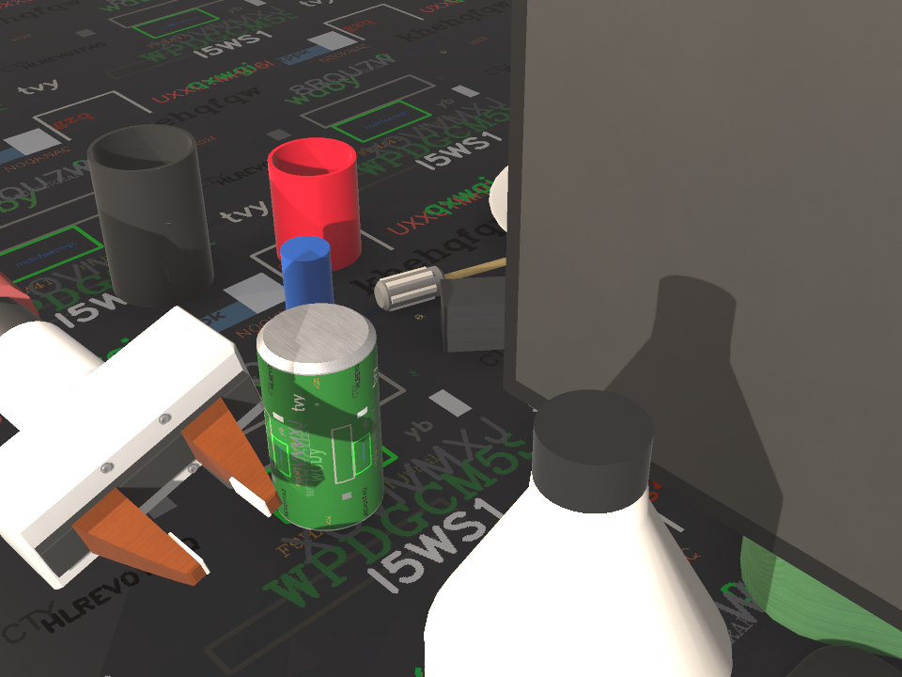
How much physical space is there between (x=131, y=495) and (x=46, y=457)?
0.041m

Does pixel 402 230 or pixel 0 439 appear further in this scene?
pixel 402 230

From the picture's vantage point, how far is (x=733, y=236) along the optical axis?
0.470 meters

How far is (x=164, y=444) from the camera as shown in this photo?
0.568 m

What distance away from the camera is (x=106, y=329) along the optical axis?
35.10 inches

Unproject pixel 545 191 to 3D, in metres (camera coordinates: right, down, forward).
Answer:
(0.041, -0.064, 0.537)

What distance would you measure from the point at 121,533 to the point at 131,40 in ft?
3.060

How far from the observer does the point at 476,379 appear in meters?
0.840

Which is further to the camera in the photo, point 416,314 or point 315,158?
point 315,158

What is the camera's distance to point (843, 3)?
1.302 feet

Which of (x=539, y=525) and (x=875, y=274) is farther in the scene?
(x=875, y=274)

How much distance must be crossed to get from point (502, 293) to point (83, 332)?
12.02 inches

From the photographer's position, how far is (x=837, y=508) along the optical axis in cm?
48.8

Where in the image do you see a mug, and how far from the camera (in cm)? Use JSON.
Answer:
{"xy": [152, 214], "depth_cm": 87.1}

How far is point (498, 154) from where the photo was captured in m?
1.118

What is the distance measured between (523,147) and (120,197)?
421mm

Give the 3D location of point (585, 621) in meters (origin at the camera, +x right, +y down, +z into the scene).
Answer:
(0.034, 0.072, 0.312)

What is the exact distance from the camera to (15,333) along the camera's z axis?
61.7 centimetres
